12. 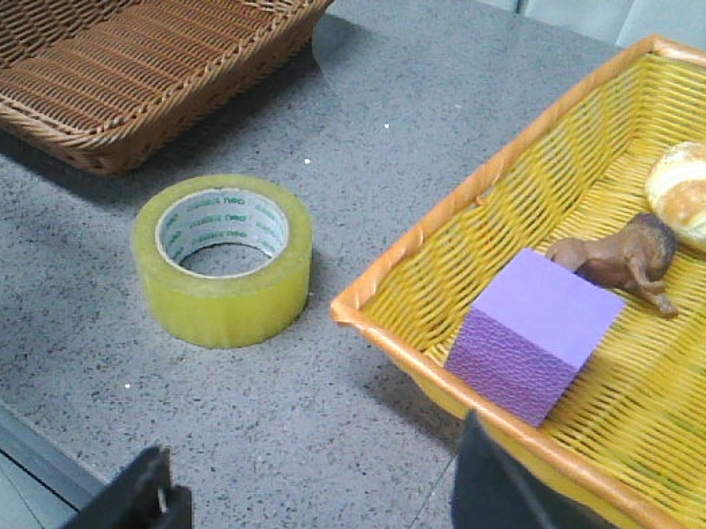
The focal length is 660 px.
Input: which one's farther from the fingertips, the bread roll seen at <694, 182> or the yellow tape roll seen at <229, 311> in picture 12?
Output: the bread roll
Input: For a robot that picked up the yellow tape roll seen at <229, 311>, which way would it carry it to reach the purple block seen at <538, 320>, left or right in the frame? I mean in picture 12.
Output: right
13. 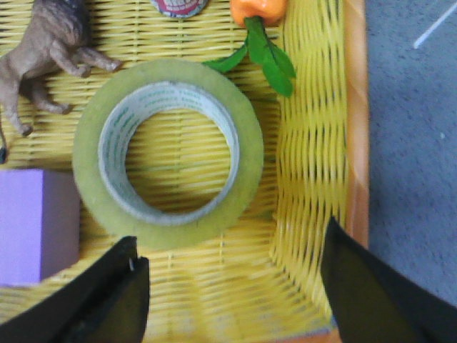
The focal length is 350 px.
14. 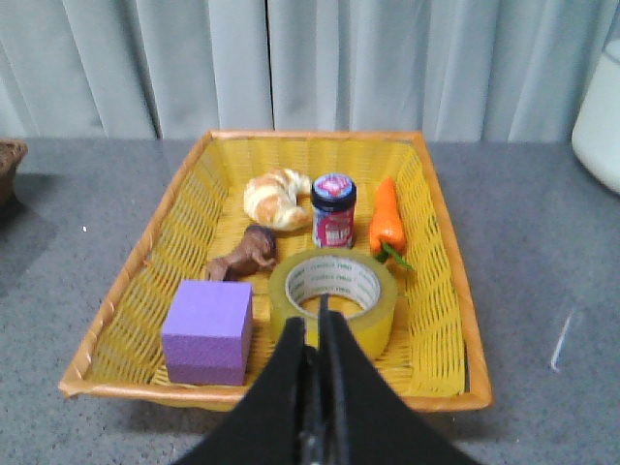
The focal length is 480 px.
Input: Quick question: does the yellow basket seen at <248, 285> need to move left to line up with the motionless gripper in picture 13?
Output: yep
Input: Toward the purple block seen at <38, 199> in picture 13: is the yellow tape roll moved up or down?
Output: down
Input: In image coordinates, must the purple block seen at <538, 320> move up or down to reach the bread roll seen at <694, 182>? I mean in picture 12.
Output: up
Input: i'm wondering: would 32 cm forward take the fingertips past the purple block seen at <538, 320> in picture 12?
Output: yep
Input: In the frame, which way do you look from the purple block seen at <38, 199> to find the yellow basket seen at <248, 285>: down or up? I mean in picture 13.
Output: down
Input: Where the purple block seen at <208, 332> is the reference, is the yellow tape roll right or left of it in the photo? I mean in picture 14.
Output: right
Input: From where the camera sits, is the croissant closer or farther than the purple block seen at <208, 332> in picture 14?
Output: farther
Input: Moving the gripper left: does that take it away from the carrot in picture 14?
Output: yep
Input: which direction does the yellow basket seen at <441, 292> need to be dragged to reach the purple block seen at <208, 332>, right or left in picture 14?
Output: left
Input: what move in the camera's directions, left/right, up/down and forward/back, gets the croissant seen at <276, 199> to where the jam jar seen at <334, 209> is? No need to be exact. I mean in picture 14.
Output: right by 6 cm, down by 1 cm and back by 5 cm
